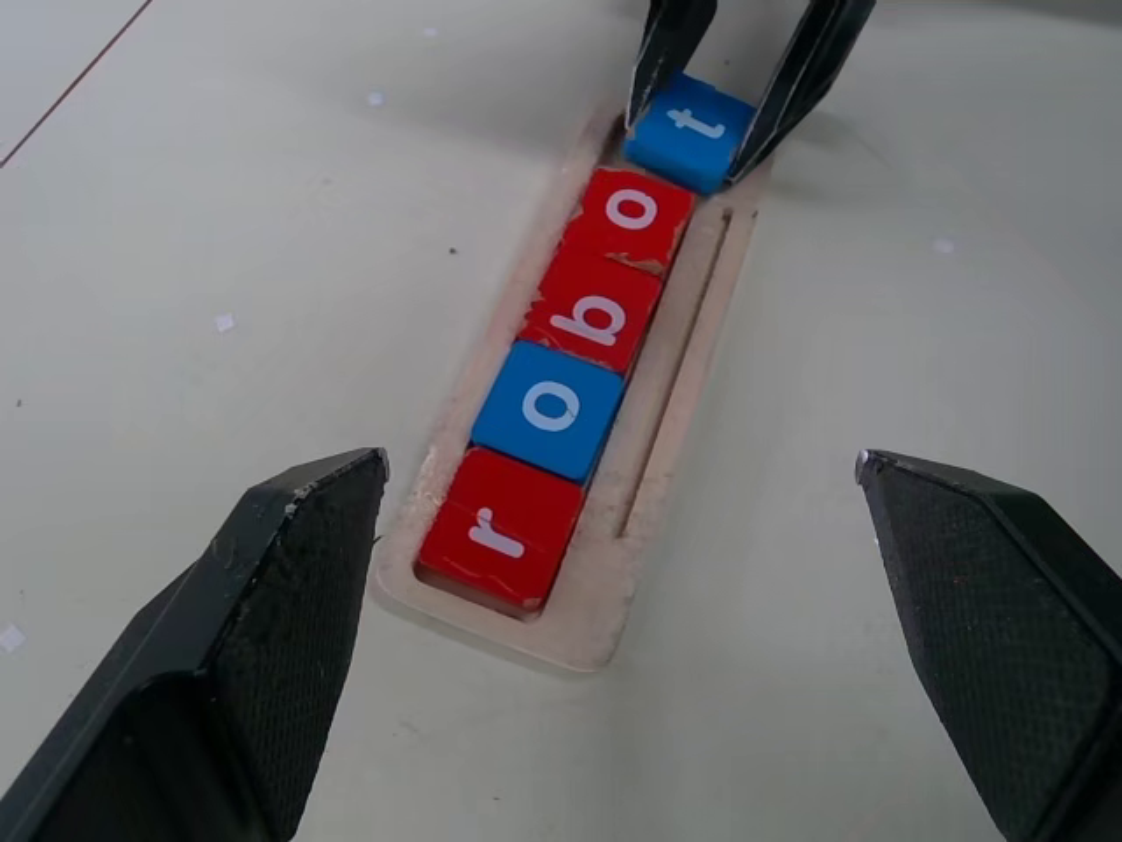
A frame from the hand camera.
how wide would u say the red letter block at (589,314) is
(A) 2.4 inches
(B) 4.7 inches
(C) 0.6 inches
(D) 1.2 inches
(D) 1.2 inches
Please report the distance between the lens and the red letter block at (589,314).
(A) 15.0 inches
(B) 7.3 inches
(B) 7.3 inches
